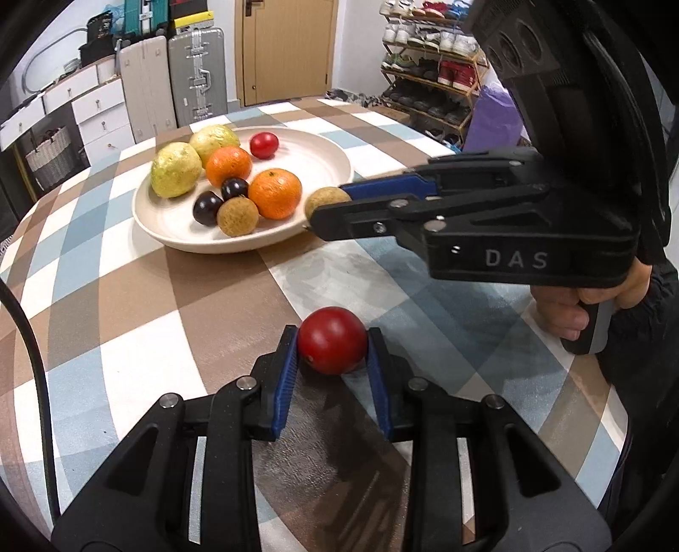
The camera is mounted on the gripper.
When the round plate at (317, 159) is the comparison point, does the red tomato at (331, 338) sit farther from the camera or closer to it? Return JSON. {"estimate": "closer"}
If the gripper fingers can only open to 2 centimeters, is the red tomato at (331, 338) narrow enough to fit between them? Return JSON. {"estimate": false}
Up or down: where is the red tomato at (331, 338) in the image relative to the round plate at (317, 159)? Return JSON. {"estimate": "down"}
